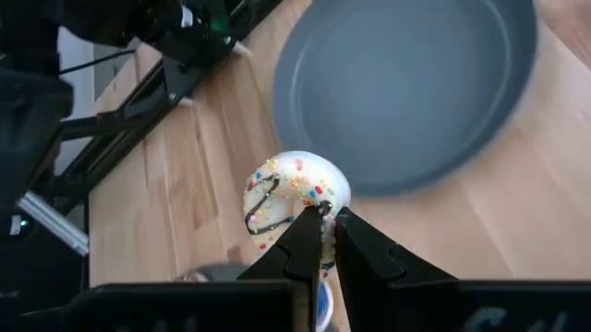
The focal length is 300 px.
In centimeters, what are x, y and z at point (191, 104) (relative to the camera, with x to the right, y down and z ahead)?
(-14.3, -8.2, 38.9)

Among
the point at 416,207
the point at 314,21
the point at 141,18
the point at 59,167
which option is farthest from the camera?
the point at 59,167

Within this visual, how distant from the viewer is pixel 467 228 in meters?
0.18

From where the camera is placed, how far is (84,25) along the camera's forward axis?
27.6cm

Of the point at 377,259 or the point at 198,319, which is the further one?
the point at 377,259

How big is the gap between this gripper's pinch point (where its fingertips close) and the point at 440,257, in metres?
0.12

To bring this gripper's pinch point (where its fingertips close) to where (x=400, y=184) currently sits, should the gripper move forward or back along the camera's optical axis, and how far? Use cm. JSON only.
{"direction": "forward", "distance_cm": 10.0}

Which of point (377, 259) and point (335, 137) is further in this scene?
point (335, 137)

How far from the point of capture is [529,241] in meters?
0.17

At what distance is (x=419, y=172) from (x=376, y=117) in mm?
54

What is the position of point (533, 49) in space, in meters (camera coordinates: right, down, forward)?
(0.134, -0.069, 0.174)

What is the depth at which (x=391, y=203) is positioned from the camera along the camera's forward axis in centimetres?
21.5

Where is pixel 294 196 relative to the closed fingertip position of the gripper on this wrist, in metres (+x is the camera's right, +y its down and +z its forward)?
(-0.014, -0.008, 0.003)

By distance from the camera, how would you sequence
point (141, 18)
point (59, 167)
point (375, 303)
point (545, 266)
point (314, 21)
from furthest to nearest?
point (59, 167) > point (141, 18) > point (314, 21) > point (545, 266) > point (375, 303)

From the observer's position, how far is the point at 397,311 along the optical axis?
54 mm

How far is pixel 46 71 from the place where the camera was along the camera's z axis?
20.7 centimetres

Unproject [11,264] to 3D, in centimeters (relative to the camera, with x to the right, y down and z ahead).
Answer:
(-56.3, 18.6, 57.9)

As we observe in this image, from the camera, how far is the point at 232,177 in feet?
1.04

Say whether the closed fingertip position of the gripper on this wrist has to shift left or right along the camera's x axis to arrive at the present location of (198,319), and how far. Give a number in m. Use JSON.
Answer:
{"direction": "left", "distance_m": 0.023}

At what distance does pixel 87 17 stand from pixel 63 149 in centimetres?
33.3

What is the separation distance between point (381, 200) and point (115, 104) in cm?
51.5

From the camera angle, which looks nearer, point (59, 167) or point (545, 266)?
point (545, 266)

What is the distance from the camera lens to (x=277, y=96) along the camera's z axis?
0.27 meters

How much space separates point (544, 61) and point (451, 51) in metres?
0.05

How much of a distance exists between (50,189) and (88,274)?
15.1 cm

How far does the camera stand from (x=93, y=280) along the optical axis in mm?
464

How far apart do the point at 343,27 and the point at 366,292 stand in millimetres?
246
